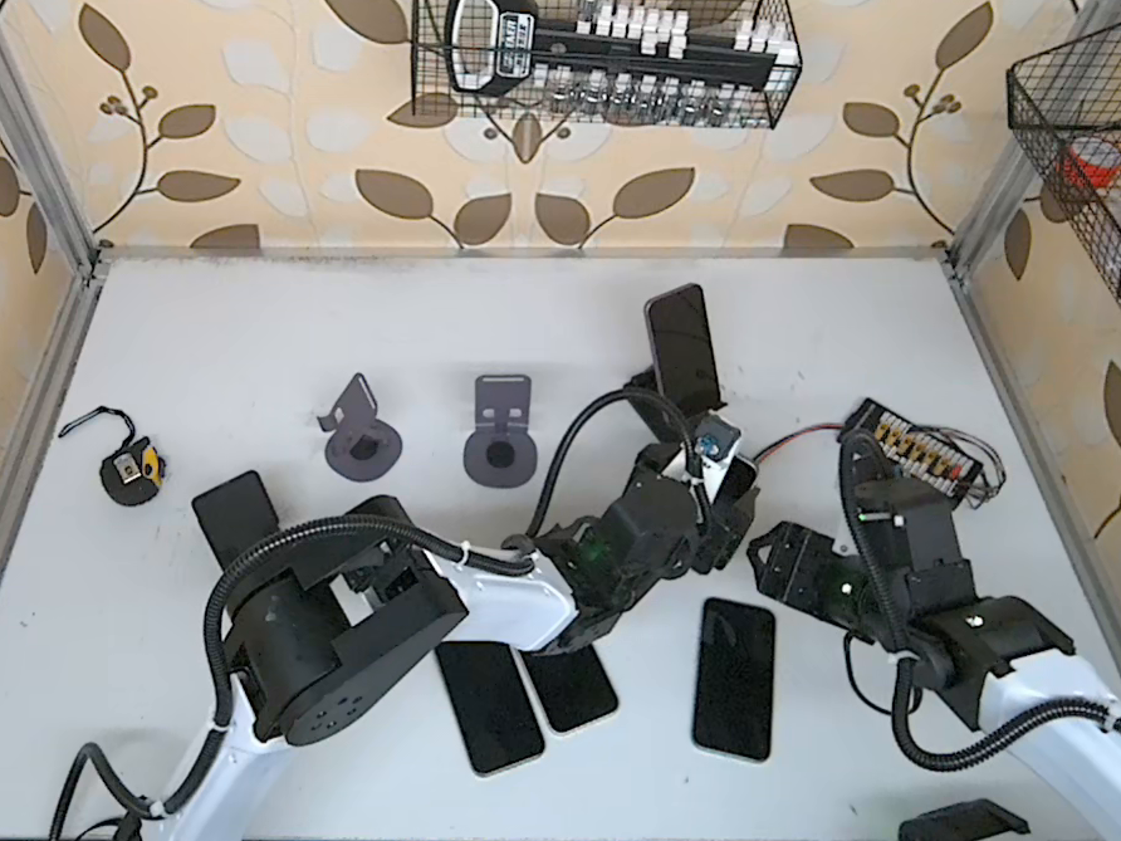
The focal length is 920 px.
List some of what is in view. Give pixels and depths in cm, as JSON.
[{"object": "dark phone on left stand", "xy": [483, 678], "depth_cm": 86.7}, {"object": "silver-edged black phone", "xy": [574, 688], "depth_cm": 85.5}, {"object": "yellow black tape measure", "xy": [142, 468], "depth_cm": 98.8}, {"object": "black circuit board with wires", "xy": [956, 458], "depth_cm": 101.2}, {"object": "black square phone stand", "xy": [236, 513], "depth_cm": 88.1}]
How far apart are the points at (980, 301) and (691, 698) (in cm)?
72.4
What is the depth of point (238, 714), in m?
0.560
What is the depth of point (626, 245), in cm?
124.8
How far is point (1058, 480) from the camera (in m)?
1.062
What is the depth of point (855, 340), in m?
1.154
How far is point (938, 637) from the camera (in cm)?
60.1
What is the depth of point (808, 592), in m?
0.760
